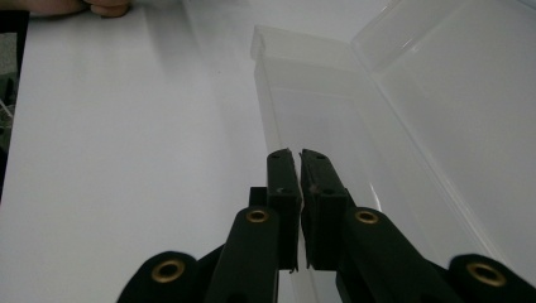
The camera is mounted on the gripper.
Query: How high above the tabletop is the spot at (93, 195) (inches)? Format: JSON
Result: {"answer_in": 0.0}
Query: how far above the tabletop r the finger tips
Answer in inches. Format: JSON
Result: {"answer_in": 2.7}
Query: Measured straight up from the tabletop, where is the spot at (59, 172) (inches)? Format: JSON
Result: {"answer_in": 0.0}
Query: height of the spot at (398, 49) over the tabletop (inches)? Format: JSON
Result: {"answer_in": 2.7}
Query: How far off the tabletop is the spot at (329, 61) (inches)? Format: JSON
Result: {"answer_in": 1.9}
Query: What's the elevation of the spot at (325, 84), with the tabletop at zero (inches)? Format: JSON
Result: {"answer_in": 1.6}
